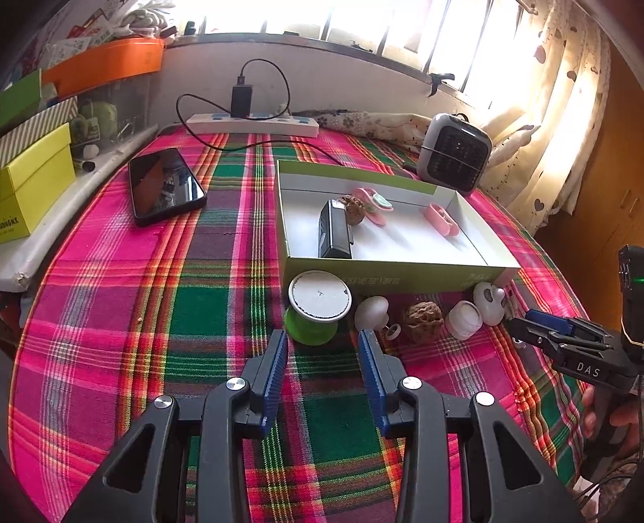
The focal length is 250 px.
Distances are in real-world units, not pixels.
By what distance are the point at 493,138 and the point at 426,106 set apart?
205 mm

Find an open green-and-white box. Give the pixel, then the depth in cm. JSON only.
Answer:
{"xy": [386, 274], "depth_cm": 15.8}

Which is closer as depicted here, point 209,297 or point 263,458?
point 263,458

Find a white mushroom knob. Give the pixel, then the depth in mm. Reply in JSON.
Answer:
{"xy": [372, 311], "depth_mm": 141}

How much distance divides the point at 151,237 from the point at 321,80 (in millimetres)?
512

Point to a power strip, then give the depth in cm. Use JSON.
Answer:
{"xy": [253, 124], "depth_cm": 38.1}

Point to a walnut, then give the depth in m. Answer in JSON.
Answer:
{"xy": [354, 209], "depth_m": 0.217}

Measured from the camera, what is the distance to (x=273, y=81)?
42.3 centimetres

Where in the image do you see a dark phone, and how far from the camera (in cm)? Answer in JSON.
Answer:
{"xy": [165, 185], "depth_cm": 20.7}

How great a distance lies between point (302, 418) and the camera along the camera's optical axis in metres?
0.11

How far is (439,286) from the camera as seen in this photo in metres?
0.18

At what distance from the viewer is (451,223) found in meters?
0.26

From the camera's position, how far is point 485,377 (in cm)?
14.6

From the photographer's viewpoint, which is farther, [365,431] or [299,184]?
[299,184]

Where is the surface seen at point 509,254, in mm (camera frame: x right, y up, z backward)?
(203, 21, -213)

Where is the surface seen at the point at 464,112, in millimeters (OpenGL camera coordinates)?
(420, 474, -526)

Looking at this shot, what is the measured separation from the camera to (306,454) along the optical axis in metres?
0.10

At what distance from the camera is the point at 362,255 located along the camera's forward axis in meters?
0.20

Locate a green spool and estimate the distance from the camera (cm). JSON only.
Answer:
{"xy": [317, 305], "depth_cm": 12.5}

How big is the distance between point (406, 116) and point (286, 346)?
57.1 centimetres

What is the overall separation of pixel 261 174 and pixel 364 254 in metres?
0.16

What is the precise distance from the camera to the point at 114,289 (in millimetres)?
131

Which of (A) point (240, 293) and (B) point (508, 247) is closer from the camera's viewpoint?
(A) point (240, 293)
